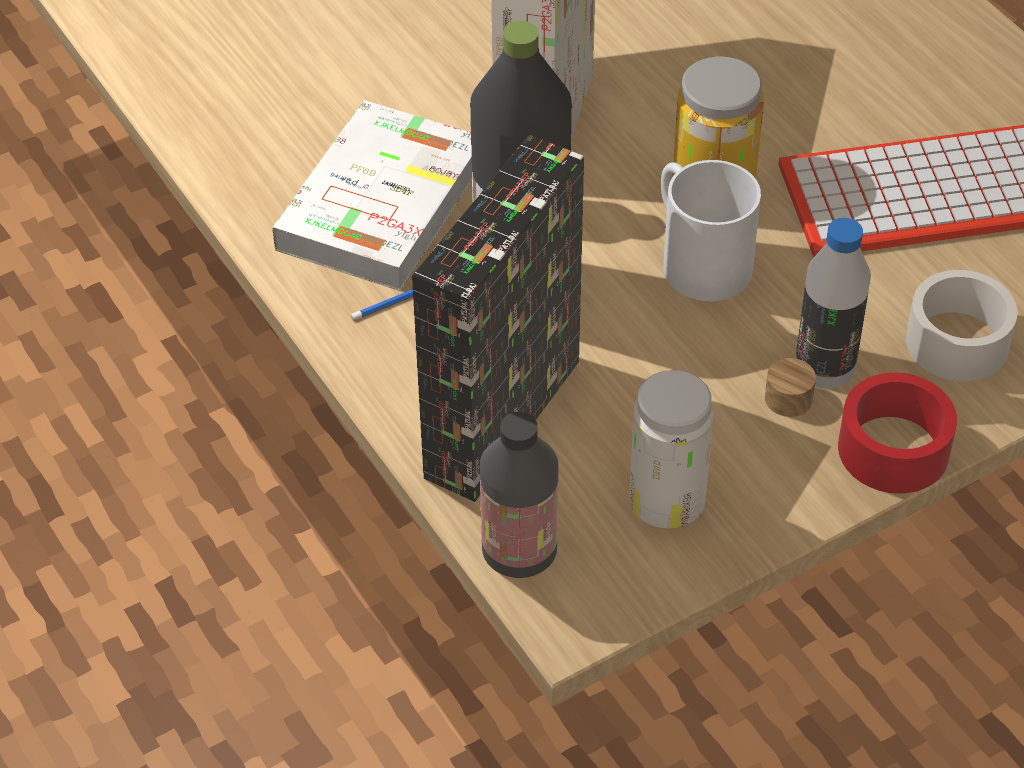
Prompt: how far between point (229, 281) and point (991, 219)
In cm, please. Just the number.
Response: 127

Prompt: Does point (1019, 50) lie beyond 400 centimetres of the camera? Return a boolean.
Response: False

Prompt: Please report how much more distance separates the camera from the jar at (719, 113) than from point (458, 251). In cm, please. Just the number.
Response: 28

